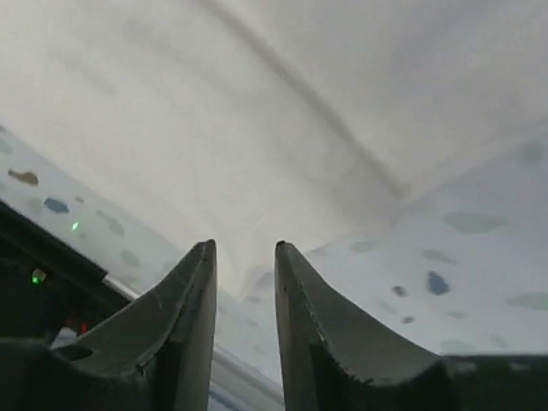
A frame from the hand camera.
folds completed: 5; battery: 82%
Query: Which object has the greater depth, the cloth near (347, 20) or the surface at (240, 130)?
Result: Between the cloth near (347, 20) and the surface at (240, 130), the object deeper in the scene is the surface at (240, 130).
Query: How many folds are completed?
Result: 5 folds
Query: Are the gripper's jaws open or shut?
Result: Open
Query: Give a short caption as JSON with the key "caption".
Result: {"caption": "A robot gripper over pale fabric on a speckled surface"}
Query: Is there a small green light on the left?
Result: Yes, there is.
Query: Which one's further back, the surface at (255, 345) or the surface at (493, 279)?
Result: Of the surface at (255, 345) and the surface at (493, 279), the one with the larger depth is the surface at (255, 345).
